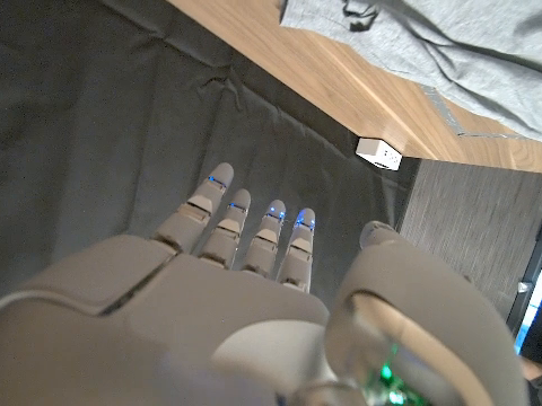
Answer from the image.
The scene depth at the spot at pixel 396,208 is ninety-three centimetres.
The spot at pixel 328,44 sits thirty-five centimetres from the camera.
Seen from the camera, the spot at pixel 37,239 lies at a depth of thirty-five centimetres.
From the camera's viewpoint, the farther of the spot at pixel 97,29 and the spot at pixel 459,178 is the spot at pixel 459,178.
For the spot at pixel 49,90 versus the spot at pixel 293,204, the deeper object is the spot at pixel 293,204.
Measured in 3D, the distance from the spot at pixel 459,178 to the spot at pixel 396,208 is ninety-seven centimetres.
Going straight from the spot at pixel 49,90 to the spot at pixel 97,29 covers ten centimetres.
Measured in 3D, the distance from the spot at pixel 328,44 to the spot at pixel 293,204 is thirty-four centimetres.
